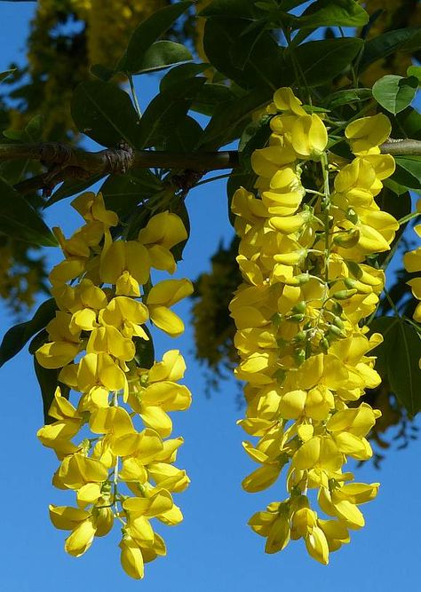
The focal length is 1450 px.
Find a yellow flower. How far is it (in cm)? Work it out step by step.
Pixel: (165, 302)
Opposite edges: (163, 330), (171, 280)
Size in pixels = √((171 − 163)² + (330 − 280)²) = 51 px
Physical size ≈ 2.2 cm
Distance = focal length × physical size ÷ size in pixels = 1450 × 2.2 ÷ 51 = 62.5 cm
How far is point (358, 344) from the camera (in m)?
0.588
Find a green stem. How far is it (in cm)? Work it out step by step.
Pixel: (326, 209)
Opposite edges: (325, 152), (327, 281)
Size in pixels = √((327 − 325)² + (281 − 152)²) = 129 px
Physical size ≈ 5.6 cm
Distance = focal length × physical size ÷ size in pixels = 1450 × 5.6 ÷ 129 = 62.9 cm
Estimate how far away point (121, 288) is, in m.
0.618
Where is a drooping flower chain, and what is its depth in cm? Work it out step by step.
Pixel: (308, 319)
Opposite edges: (308, 549), (315, 116)
Size in pixels = √((315 − 308)² + (549 − 116)²) = 433 px
Physical size ≈ 18.0 cm
Distance = focal length × physical size ÷ size in pixels = 1450 × 18.0 ÷ 433 = 60.3 cm
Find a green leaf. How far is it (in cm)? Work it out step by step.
Pixel: (321, 59)
Opposite edges: (282, 74), (361, 45)
Size in pixels = √((361 − 282)² + (74 − 45)²) = 84 px
Physical size ≈ 3.9 cm
Distance = focal length × physical size ÷ size in pixels = 1450 × 3.9 ÷ 84 = 67.3 cm
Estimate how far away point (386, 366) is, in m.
0.750
